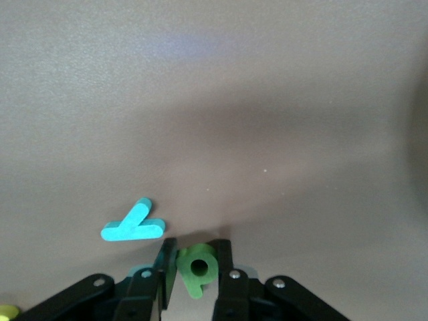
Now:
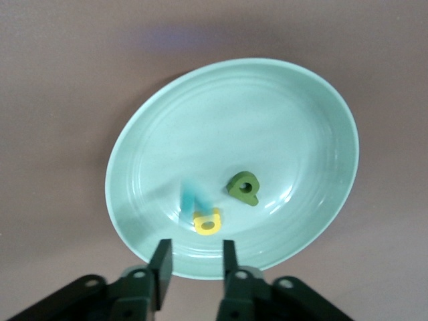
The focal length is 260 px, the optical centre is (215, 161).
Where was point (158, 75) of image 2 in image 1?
out of view
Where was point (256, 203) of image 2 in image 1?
out of view
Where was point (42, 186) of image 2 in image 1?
[345, 89]
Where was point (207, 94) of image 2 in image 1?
out of view
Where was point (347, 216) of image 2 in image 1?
out of view
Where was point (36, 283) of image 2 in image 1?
[277, 262]
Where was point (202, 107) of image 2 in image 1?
out of view
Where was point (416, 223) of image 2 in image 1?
out of view
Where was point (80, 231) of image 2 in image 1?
[366, 174]
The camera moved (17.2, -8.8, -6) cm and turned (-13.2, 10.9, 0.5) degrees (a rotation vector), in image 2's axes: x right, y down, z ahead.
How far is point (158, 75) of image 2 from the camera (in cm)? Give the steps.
Same point in image 1: out of view, so can't triangulate
Estimated depth ≈ 17.3 cm
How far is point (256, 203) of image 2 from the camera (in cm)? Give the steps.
Same point in image 1: out of view, so can't triangulate
Estimated depth ≈ 23.1 cm
